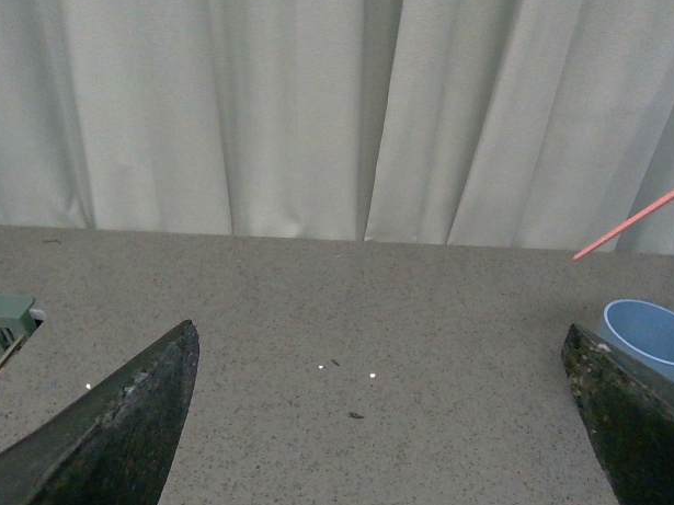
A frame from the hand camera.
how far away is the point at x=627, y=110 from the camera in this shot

Approximately 56 centimeters

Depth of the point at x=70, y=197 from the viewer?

Approximately 64 centimeters

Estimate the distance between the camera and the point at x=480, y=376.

Approximately 45 centimeters

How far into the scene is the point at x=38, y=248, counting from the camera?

Approximately 61 centimeters

